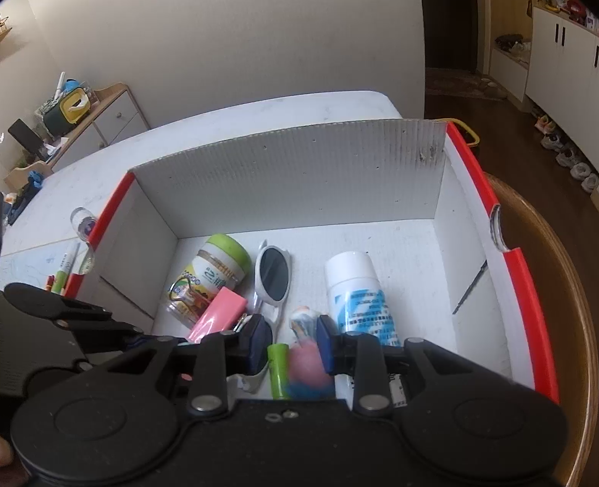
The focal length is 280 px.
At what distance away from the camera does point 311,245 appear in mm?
263

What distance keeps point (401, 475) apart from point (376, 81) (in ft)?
4.055

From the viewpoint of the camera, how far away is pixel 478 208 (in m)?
0.139

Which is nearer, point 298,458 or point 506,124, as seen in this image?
point 298,458

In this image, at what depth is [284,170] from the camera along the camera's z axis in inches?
8.90

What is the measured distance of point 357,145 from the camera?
20.2 centimetres

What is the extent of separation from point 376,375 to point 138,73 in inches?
54.90

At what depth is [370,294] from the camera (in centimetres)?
15.7

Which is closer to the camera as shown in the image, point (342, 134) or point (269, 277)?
point (342, 134)

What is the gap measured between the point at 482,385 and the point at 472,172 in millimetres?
134

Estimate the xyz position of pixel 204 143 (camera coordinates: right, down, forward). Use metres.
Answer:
(-0.157, -0.169, 0.436)

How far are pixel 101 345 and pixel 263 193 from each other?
0.178 metres

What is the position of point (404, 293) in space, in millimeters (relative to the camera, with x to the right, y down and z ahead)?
(85, 40, 216)

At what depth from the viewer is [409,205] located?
24.2cm

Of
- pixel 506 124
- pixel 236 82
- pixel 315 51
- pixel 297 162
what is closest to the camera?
pixel 297 162

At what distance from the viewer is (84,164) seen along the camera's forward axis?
565mm

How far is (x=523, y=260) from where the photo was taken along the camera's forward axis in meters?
0.100

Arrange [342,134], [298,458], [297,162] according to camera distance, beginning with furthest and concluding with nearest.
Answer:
[297,162] → [342,134] → [298,458]

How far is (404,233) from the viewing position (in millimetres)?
250

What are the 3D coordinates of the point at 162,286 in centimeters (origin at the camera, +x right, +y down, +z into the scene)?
(-13.9, 4.3, 26.4)

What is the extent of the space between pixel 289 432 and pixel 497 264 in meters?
0.127

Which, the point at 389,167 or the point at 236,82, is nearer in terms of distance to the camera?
the point at 389,167

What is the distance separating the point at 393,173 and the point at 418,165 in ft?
0.072
